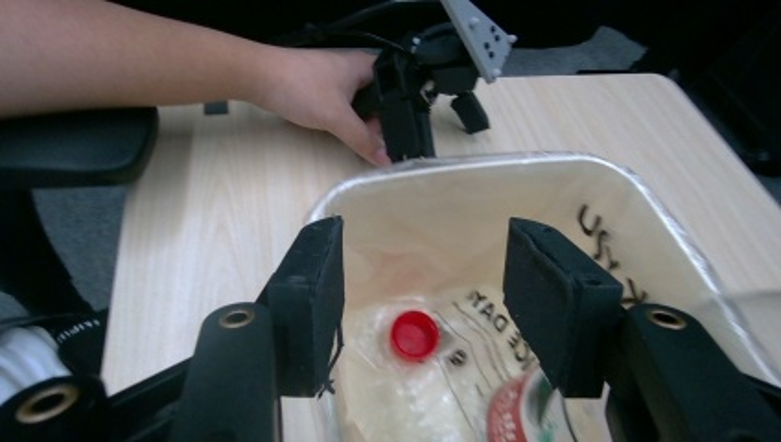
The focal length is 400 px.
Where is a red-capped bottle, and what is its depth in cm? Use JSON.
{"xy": [413, 336], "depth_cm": 26.8}
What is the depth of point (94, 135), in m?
0.265
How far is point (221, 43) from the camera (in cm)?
27.8
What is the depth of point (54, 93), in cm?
24.2
